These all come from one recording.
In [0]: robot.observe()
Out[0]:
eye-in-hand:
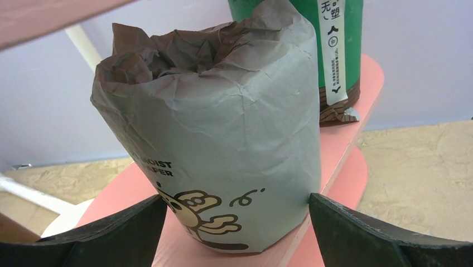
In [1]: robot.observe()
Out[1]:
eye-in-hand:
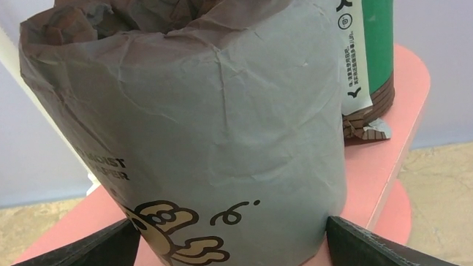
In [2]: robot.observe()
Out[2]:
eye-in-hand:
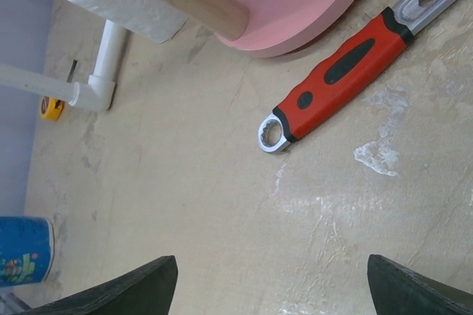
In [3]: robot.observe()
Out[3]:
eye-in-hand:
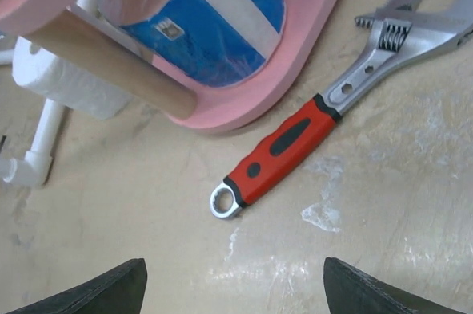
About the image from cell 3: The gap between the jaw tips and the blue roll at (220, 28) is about 6.5in.
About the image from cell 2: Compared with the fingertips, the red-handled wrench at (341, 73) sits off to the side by 1.9in to the right.
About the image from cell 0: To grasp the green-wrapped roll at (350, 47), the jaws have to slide right.
